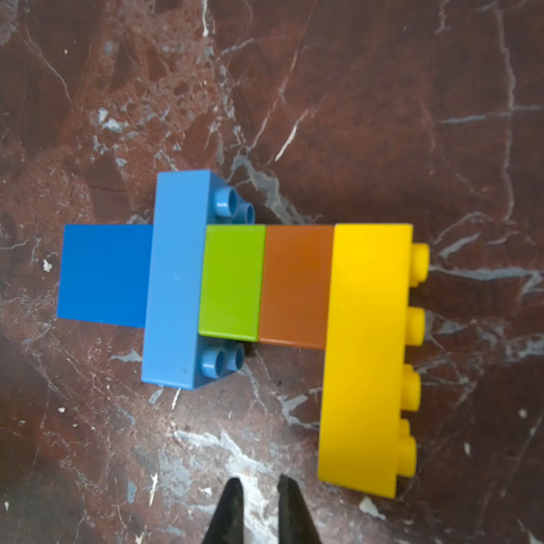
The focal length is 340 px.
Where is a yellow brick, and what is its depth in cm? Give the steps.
Position in the image: (367, 444)
Opposite edges: (325, 356), (404, 361)
Span in the image = sqrt((404 - 325)**2 + (361 - 356)**2) = 79 px
Real span ~ 1.9 cm
Depth = focal length * real span / span in the image = 340 * 1.9 / 79 = 8.2 cm
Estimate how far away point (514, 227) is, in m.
0.103
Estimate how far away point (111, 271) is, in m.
0.113
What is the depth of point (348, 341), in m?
0.087
